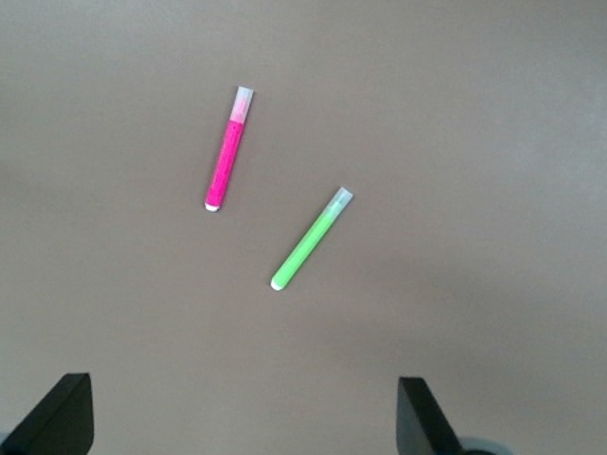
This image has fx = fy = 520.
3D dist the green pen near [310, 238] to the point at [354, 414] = 9 inches.
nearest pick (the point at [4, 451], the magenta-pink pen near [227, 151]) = The point at [4, 451].
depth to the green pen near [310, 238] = 22 inches.
